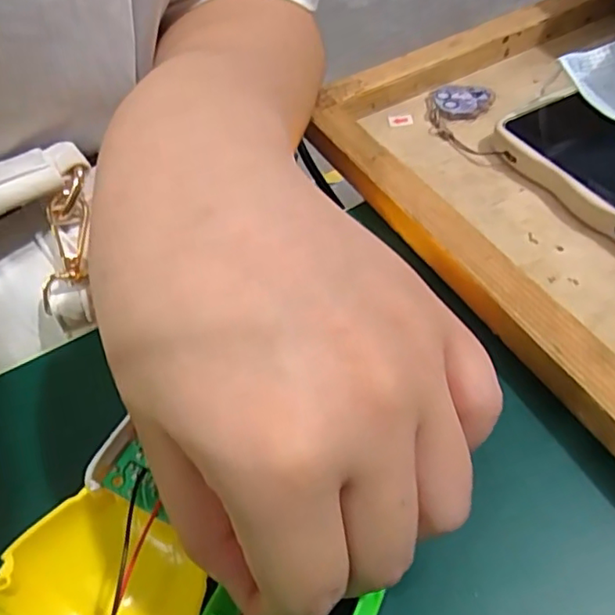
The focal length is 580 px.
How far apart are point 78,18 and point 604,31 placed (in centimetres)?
28.6

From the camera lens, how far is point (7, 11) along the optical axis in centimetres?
17.7

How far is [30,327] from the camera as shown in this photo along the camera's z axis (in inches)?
9.21

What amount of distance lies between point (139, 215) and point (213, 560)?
0.280 feet

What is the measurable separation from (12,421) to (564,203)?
0.779 feet

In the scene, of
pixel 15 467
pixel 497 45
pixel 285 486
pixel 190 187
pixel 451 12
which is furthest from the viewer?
pixel 451 12

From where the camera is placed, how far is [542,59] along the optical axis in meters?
0.328

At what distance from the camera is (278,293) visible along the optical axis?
0.115 m

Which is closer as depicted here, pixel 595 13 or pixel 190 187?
pixel 190 187

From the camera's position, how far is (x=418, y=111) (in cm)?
30.4

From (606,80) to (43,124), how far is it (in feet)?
0.772

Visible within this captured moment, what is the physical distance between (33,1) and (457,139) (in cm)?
19.1

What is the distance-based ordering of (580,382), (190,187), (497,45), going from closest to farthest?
1. (190,187)
2. (580,382)
3. (497,45)

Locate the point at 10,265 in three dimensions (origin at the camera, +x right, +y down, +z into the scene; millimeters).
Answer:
(-116, -16, 229)

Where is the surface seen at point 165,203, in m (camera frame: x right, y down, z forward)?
(-0.030, -0.022, 0.125)

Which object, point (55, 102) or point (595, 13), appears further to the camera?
point (595, 13)

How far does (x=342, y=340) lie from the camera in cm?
11.3

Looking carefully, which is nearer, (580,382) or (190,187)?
(190,187)

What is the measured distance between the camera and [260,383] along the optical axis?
10.6 cm

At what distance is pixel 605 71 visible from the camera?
0.259 meters

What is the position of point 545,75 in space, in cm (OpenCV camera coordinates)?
(12.8, -12.5, 31.4)

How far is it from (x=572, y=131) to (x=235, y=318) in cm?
24.3

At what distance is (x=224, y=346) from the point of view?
10.9cm
